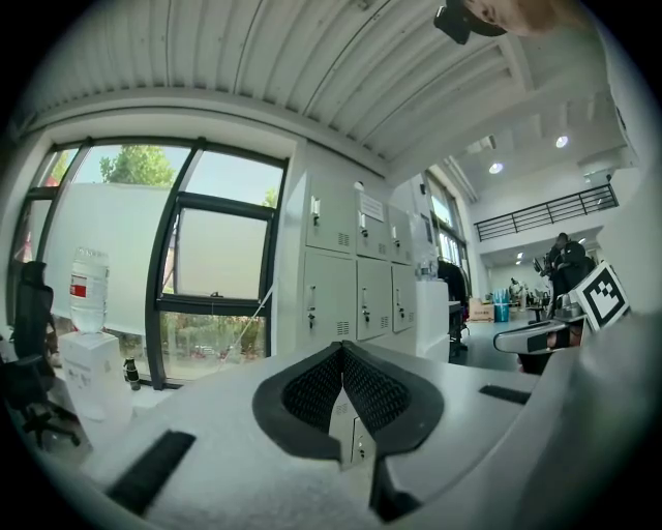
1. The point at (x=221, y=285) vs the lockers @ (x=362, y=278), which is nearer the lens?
The lockers @ (x=362, y=278).
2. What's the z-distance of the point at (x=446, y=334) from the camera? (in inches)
46.8 inches.
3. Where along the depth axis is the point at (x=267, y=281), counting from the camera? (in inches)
47.1 inches.
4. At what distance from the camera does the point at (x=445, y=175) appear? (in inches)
155.6 inches.
